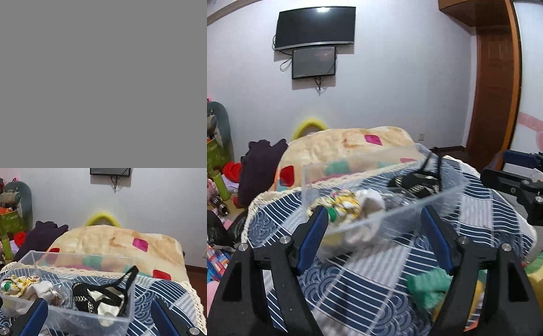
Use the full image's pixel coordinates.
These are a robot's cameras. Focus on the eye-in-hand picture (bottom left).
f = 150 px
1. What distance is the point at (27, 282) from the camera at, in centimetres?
24.1
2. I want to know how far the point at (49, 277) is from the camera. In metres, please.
0.371
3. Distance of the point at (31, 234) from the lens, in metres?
0.824
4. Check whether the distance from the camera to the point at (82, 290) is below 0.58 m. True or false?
True
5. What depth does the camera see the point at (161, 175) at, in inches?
49.9
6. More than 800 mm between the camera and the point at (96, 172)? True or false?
True
